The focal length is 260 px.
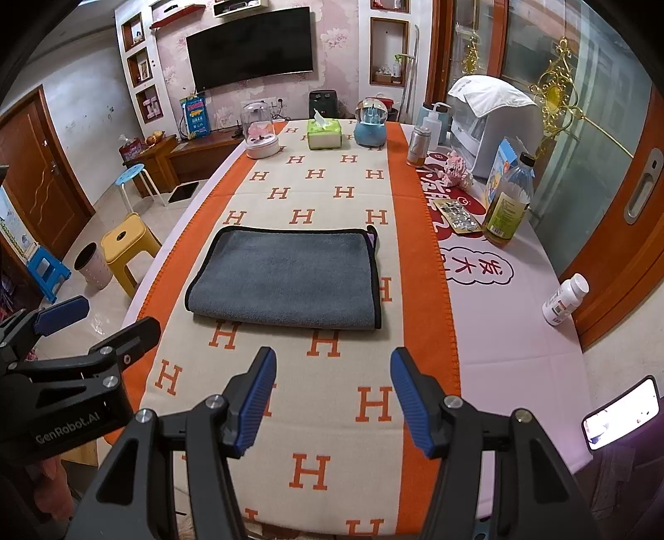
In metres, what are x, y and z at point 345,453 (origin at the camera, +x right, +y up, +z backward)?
(0.014, -0.197, -0.253)

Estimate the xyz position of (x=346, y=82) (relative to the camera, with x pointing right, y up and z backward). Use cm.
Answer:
(10.7, 166.9, -160.0)

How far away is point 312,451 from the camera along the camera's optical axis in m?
0.256

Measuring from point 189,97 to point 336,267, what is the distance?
2543 millimetres

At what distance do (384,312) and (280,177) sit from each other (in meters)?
0.441

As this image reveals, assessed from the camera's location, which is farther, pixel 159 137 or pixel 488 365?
pixel 159 137

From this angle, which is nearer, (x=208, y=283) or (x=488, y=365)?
(x=488, y=365)

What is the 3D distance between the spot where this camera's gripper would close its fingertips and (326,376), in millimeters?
200

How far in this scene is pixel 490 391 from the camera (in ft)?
0.932

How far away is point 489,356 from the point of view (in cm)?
31.5

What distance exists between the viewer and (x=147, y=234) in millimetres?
1028

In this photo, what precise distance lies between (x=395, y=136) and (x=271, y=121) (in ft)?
1.369

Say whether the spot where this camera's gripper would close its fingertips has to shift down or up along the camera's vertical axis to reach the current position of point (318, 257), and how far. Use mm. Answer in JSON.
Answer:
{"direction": "up", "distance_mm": 83}

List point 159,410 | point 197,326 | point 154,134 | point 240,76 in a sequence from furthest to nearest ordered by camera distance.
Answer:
point 154,134, point 240,76, point 197,326, point 159,410

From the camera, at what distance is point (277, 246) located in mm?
434

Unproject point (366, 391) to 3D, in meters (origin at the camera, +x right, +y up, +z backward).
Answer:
(0.041, -0.133, -0.299)

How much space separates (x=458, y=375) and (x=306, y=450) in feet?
0.727

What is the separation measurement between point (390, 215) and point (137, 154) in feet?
8.441

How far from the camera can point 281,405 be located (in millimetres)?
290

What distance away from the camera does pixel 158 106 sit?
5.252 ft

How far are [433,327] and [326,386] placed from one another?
173 millimetres

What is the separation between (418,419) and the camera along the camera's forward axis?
82 mm

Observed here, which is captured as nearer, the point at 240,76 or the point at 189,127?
the point at 240,76

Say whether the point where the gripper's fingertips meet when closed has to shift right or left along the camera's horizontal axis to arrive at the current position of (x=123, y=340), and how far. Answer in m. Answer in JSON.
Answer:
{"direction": "left", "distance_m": 0.110}

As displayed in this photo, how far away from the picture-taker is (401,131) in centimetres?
79.2

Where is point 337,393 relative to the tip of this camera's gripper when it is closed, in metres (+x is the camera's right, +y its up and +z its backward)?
(0.004, -0.098, -0.170)

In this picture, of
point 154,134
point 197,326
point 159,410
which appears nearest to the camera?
point 159,410
